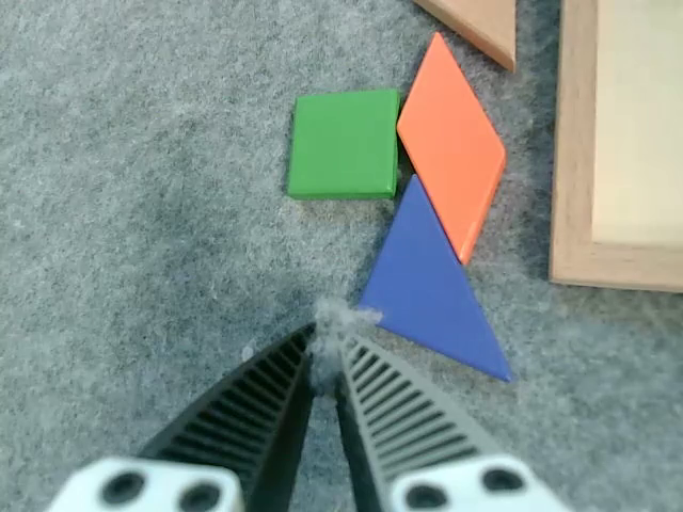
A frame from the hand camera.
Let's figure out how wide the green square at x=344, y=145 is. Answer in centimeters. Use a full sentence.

For the green square at x=344, y=145, the width is 3.7 cm.

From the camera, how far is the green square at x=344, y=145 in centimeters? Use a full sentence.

The photo places the green square at x=344, y=145 at a depth of 15.6 cm.

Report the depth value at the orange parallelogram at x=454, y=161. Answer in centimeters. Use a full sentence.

The orange parallelogram at x=454, y=161 appears at a camera distance of 14.3 cm.

